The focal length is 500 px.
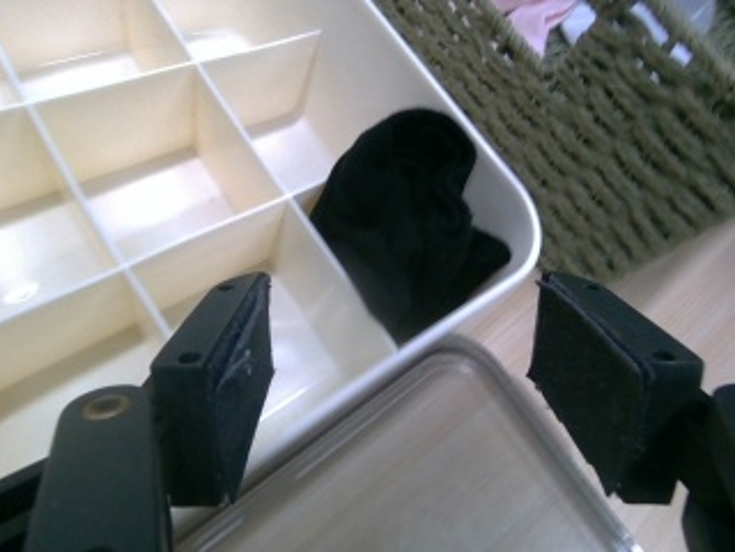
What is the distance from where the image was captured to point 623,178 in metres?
0.205

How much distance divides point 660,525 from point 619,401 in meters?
0.196

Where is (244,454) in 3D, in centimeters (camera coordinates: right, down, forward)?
(-2.0, 2.9, 8.1)

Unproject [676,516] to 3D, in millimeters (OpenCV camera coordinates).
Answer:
(140, 109, 227)

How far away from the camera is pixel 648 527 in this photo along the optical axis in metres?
0.220

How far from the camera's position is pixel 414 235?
0.158 m

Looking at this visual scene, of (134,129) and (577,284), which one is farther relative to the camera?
(134,129)

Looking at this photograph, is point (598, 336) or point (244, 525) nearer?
point (598, 336)

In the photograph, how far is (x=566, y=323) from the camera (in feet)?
0.294

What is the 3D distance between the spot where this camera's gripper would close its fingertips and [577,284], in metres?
0.038

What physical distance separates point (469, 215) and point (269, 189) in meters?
0.070

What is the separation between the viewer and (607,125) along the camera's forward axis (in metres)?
0.201

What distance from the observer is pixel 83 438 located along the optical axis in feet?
0.196

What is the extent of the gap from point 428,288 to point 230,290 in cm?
8.0

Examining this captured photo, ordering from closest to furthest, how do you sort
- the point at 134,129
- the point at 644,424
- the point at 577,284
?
the point at 644,424, the point at 577,284, the point at 134,129

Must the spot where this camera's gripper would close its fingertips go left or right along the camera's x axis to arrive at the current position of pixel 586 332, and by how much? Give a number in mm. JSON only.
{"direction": "right", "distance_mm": 29}

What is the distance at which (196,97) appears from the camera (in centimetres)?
19.2

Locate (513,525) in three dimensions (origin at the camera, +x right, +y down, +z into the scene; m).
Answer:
(0.058, 0.099, 0.198)

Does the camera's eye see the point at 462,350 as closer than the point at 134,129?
No

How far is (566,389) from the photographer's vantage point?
91mm

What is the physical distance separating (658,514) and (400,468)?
0.125 metres

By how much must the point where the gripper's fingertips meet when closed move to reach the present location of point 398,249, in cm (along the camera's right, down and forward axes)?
(0.3, -1.6, 4.4)

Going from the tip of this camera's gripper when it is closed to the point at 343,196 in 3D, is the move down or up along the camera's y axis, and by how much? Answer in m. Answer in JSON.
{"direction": "up", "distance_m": 0.034}

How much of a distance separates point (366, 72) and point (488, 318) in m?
0.122

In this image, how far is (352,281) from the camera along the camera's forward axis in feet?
0.540

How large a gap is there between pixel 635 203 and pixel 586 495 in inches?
4.90

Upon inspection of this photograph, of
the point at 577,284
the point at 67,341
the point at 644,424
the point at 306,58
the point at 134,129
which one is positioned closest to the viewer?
the point at 644,424
